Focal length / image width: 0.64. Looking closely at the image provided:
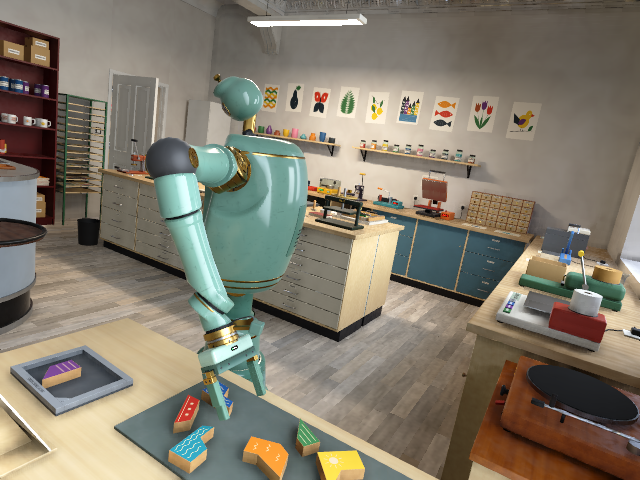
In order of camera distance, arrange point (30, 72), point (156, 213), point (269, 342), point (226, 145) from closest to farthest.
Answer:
point (226, 145) < point (269, 342) < point (156, 213) < point (30, 72)

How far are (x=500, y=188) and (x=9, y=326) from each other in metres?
4.976

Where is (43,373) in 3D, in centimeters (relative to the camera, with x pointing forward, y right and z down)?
(95.8, -63.4, 30.6)

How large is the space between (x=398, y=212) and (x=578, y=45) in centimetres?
263.3

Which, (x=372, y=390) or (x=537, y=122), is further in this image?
(x=537, y=122)

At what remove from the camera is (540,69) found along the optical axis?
187.26 inches

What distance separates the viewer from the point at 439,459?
2.127 meters

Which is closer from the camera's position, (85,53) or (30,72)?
(30,72)

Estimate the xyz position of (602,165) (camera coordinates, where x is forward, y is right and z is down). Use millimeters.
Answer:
(4544, 3074, -811)

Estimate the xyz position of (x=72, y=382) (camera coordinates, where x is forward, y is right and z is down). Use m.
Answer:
(0.942, -0.558, 0.321)

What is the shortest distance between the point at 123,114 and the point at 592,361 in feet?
20.215

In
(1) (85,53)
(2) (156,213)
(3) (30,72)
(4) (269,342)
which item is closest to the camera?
(4) (269,342)

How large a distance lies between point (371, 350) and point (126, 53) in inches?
214.60

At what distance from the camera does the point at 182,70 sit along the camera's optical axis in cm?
681.0

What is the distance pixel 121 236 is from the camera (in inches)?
177.02

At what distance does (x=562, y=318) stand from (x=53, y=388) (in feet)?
5.196

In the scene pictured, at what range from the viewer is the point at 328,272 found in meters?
3.209

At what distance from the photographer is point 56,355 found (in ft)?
3.331

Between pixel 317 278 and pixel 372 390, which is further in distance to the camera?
pixel 317 278

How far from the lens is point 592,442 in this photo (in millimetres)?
973

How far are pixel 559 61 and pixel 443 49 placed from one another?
1337mm

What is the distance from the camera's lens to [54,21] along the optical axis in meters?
5.099

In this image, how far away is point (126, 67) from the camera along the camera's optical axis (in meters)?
6.002
